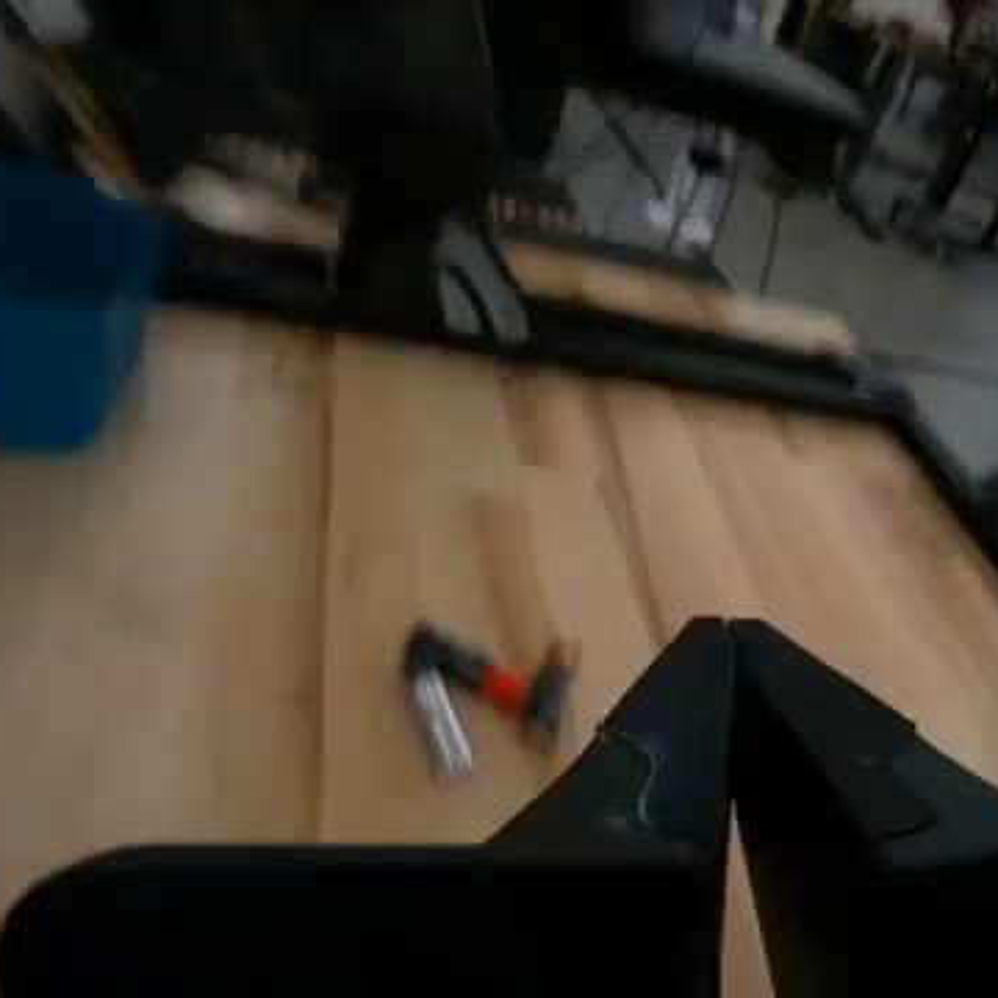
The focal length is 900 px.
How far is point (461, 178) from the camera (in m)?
0.458
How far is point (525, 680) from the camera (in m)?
0.345
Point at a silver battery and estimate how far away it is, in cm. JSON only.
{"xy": [450, 749], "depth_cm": 30.4}
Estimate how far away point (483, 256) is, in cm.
54.2
